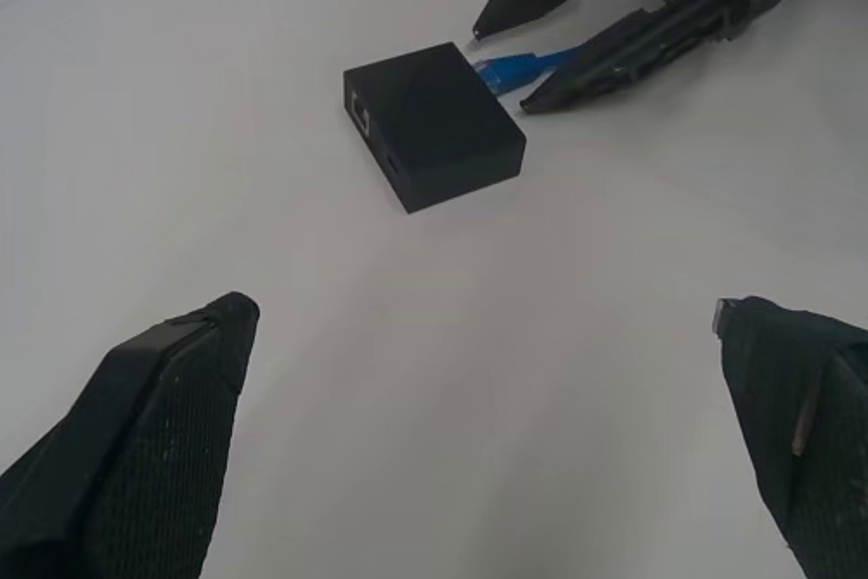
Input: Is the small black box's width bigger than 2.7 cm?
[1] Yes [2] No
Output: 1
